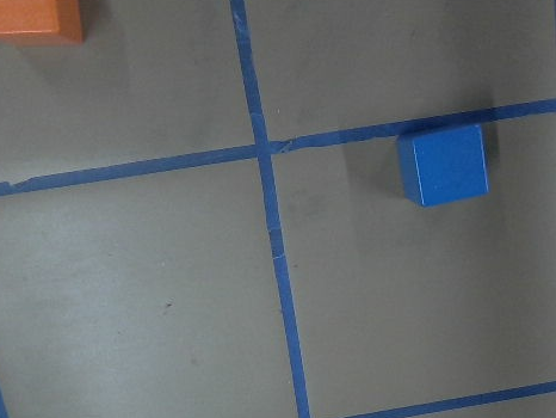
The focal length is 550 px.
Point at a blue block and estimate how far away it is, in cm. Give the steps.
Pixel: (443, 164)
Endpoints: (400, 173), (485, 159)
Span in the image = √((485 - 400)² + (173 - 159)²) = 86 px
Physical span ≈ 6.2 cm
Depth = focal length · physical span / span in the image = 550 · 6.2 / 86 = 39.7 cm
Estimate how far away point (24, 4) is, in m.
0.339
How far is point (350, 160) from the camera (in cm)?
42.5
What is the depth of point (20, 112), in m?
0.398
